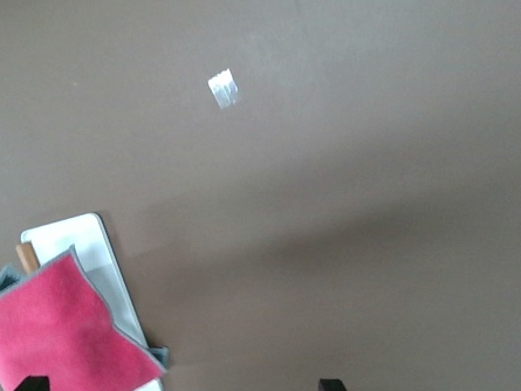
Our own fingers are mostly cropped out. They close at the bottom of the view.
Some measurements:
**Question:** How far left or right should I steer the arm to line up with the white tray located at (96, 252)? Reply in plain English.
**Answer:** In the left-right direction, the white tray located at (96, 252) is displaced from the claw by 5 in to the left.

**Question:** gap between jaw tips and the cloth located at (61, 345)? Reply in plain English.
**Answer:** The separation between the fingertips and the cloth located at (61, 345) measures 12 in.

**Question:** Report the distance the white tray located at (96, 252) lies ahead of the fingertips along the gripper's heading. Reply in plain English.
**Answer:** Only counting the approach direction, the white tray located at (96, 252) is forward of the fingertip plane by 14 in.

